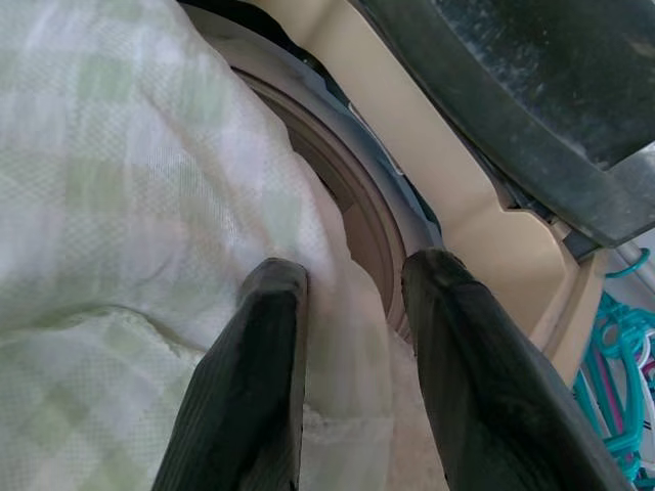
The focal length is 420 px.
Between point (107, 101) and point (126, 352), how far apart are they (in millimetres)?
57

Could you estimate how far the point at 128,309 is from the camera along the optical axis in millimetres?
94

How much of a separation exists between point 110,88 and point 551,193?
0.355 metres

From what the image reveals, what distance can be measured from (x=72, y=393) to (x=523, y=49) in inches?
15.47

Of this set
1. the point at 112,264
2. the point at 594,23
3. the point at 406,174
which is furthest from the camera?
the point at 406,174

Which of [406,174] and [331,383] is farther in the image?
[406,174]

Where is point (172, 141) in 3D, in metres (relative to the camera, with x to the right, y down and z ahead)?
(-0.037, -0.023, 0.096)

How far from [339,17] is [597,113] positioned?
252mm

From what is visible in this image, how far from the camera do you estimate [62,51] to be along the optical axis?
0.093 metres

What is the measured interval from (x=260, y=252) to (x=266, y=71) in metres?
0.427

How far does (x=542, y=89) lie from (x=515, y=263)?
5.85 inches

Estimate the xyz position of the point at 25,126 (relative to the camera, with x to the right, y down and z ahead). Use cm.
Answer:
(-6.3, -2.4, 8.5)

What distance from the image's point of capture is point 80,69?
0.306 feet

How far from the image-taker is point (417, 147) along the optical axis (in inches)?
16.26

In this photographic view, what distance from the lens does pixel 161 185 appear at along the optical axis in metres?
0.093

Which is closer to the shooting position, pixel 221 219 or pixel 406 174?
pixel 221 219

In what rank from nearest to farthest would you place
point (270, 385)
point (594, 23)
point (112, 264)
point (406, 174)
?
point (270, 385)
point (112, 264)
point (594, 23)
point (406, 174)

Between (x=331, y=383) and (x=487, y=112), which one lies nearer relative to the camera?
(x=331, y=383)

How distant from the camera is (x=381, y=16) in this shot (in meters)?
0.391

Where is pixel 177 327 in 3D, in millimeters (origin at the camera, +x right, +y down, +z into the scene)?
(-35, 20, 94)

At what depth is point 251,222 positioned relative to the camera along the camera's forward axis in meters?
0.099

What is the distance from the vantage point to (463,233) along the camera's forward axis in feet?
1.320

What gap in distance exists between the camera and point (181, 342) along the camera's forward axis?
9.5 cm
